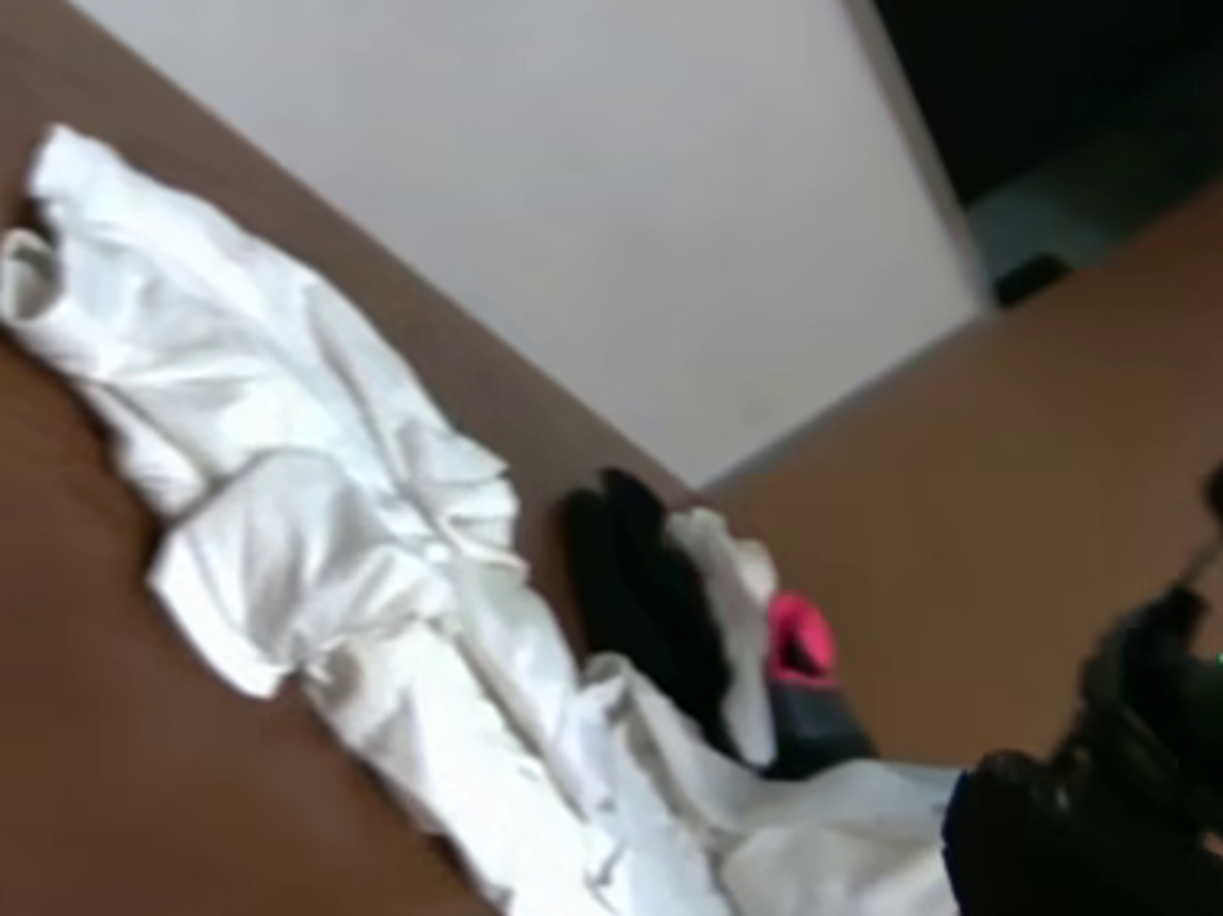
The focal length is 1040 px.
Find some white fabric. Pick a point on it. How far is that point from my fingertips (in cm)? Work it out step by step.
Where the fingertips would meet: pixel (457, 806), depth ≈ 9.5 cm
White fabric: pixel (734, 565), depth ≈ 74.2 cm
Ahead = object depth − fingertip depth = 74.2 − 9.5 = 64.7 cm
Right of the fingertips ≈ 19.1 cm
Down from the fingertips ≈ 5.6 cm
Total distance = √(ahead² + right² + down²) = √(64.7² + 19.1² + 5.6²) = 67.7 cm
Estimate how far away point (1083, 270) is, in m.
1.02
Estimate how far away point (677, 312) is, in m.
0.94
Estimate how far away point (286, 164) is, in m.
0.69
